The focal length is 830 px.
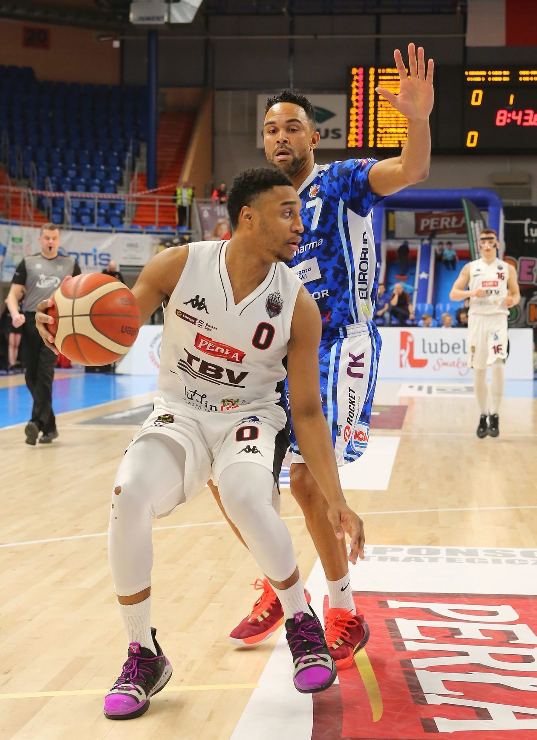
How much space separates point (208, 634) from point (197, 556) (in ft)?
3.63

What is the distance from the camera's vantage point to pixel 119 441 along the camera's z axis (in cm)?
824

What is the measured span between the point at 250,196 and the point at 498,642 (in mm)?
1835

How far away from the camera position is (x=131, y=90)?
2467 centimetres

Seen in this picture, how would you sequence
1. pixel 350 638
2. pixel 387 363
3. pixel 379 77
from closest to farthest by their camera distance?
pixel 350 638, pixel 387 363, pixel 379 77

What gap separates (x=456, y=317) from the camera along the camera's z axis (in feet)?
61.4

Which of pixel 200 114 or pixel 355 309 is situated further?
pixel 200 114

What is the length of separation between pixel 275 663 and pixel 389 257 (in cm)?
2139

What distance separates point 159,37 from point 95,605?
24.6 meters

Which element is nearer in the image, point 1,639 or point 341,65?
point 1,639

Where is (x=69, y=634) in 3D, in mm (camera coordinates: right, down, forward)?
(-760, 1010, 3184)

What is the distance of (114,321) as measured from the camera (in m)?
2.61

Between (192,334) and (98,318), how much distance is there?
34 cm

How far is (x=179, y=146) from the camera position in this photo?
24.9 m

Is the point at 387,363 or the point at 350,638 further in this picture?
the point at 387,363

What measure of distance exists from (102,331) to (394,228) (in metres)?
21.5

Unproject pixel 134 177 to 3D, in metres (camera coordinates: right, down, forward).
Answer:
(-3.74, -5.37, 23.33)

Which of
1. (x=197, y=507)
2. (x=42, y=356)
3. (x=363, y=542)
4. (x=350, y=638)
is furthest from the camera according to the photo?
(x=42, y=356)

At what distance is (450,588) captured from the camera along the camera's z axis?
3.71 metres

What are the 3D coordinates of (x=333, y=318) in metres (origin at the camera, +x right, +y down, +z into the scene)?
(0.25, -0.20, 3.23)

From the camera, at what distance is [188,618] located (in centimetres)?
337

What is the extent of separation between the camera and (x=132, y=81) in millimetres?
25703

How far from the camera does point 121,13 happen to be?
2428 centimetres
